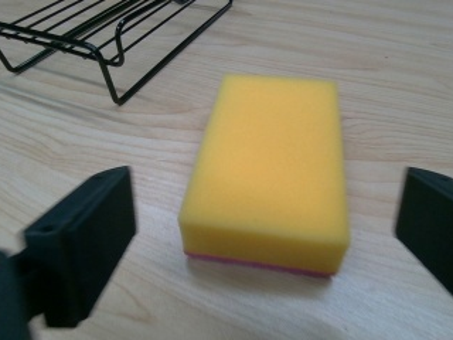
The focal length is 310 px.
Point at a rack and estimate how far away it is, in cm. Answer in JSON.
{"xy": [81, 17], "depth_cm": 31.8}
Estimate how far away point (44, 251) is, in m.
0.059
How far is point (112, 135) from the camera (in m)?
0.199
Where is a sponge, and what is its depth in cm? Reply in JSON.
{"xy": [262, 216], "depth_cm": 12.2}
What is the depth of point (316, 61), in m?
0.255
